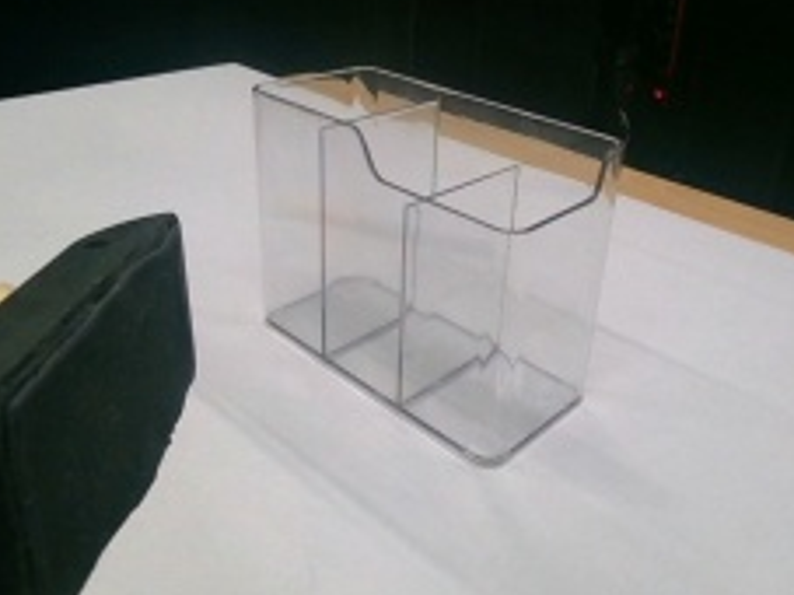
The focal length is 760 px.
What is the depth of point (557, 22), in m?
1.680
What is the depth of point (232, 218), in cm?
41.6
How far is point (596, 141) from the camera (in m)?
0.255
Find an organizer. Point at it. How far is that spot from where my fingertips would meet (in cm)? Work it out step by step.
Where the fingertips would meet: pixel (506, 240), depth ≈ 11.2 cm
Organizer: pixel (442, 257), depth ≈ 23.4 cm
Ahead = object depth - fingertip depth = 23.4 - 11.2 = 12.2 cm
Right of the fingertips ≈ -1.0 cm
Down from the fingertips ≈ 1.2 cm
Total distance = sqrt(ahead^2 + right^2 + down^2) = sqrt(12.2^2 + (-1.0)^2 + 1.2^2) = 12.3 cm
